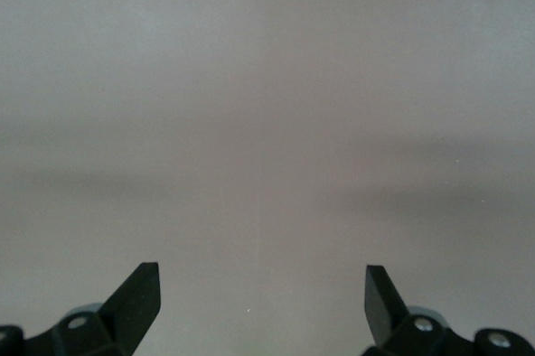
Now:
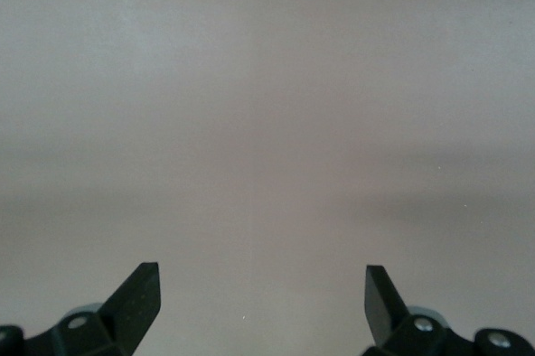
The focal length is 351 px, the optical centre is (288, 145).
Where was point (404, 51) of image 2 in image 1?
[425, 36]
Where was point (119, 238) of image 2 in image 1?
[121, 227]
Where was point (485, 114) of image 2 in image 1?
[509, 105]
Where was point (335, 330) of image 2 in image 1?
[342, 325]
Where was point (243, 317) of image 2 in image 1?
[248, 310]
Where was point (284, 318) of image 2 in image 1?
[290, 312]
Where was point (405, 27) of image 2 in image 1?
[427, 10]
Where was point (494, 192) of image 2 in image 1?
[514, 188]
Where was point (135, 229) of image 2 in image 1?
[137, 218]
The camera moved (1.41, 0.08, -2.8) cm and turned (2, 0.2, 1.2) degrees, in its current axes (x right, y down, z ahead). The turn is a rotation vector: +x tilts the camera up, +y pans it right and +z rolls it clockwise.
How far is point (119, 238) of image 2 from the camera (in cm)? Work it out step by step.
Match in image 1: (121, 227)
Lens distortion: small
Corrected for the turn = (121, 227) rotated by (-2, -0.2, -1.2) degrees = (120, 244)
Shift in y = 244 - 238 = 6 px, too small to triangulate
Depth by eye ≈ 59.8 cm
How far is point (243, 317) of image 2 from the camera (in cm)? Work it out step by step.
Match in image 1: (248, 310)
Lens distortion: small
Corrected for the turn = (248, 310) rotated by (-2, -0.2, -1.2) degrees = (250, 326)
Shift in y = 326 - 317 = 9 px, too small to triangulate
Depth by eye ≈ 61.9 cm
